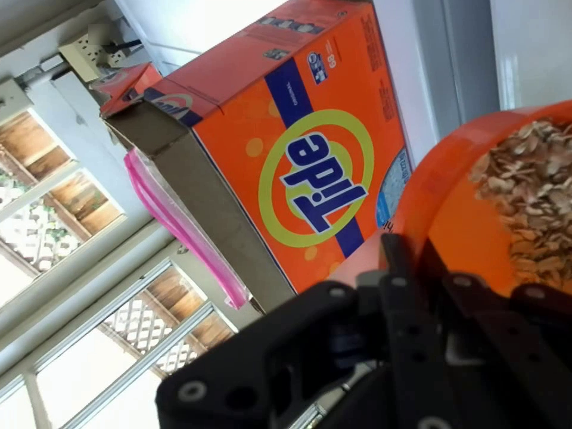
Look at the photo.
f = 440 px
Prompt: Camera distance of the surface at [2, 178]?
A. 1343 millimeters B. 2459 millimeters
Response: B

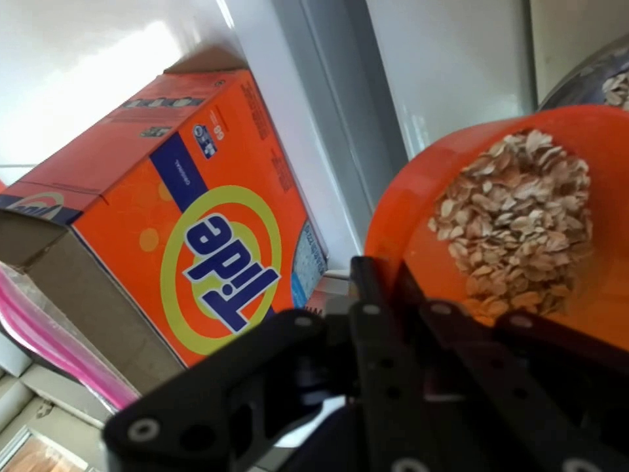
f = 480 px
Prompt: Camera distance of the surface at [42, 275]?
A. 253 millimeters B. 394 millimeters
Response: A

